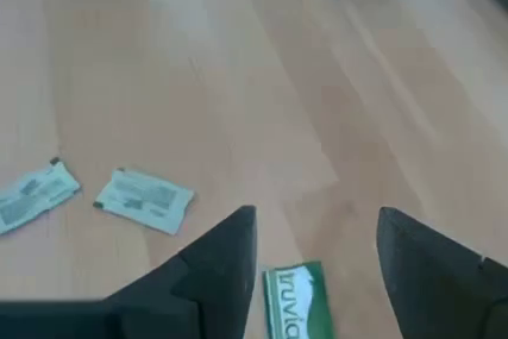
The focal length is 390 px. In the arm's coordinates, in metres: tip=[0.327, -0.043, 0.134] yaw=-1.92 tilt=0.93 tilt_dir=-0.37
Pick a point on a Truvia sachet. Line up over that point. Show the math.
Truvia sachet: at (293, 305)
Going straight down, the gripper lands at: (293, 325)
Error right in the image ≈ 0.000 m
Error up in the image ≈ 0.011 m
Image right, in the arm's axes = (cos(yaw), sin(yaw)) = (cos(-1.92), sin(-1.92)) = (-0.342, -0.940)
Image up, in the arm's axes = (-sin(yaw), cos(yaw)) = (0.940, -0.342)
Move = error right × image right + error up × image up = 0.000 × (-0.342, -0.940) + 0.011 × (0.940, -0.342) = (0.010, -0.004) m
New position = tip + move = (0.327, -0.043) + (0.010, -0.004) = (0.337, -0.047) m
Length of the move = √(0.010² + (-0.004)²) = 0.011 m
Already lined up (within 0.02 m)? 0.011 < 0.02, so yes
